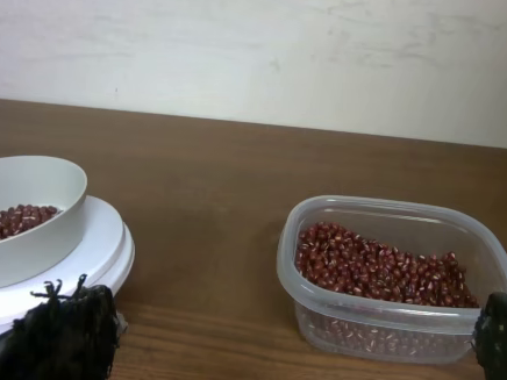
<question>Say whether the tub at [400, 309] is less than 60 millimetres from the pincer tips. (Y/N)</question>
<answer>N</answer>
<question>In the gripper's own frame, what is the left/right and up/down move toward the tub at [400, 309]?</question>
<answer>right 57 millimetres and down 94 millimetres</answer>
